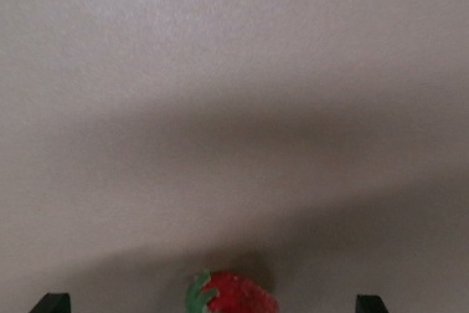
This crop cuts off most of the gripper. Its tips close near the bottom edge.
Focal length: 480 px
(1) Looking at this frame, how far are the fingertips from the strawberry? Use centimetres. Leave out the unit.
Solution: 1.5
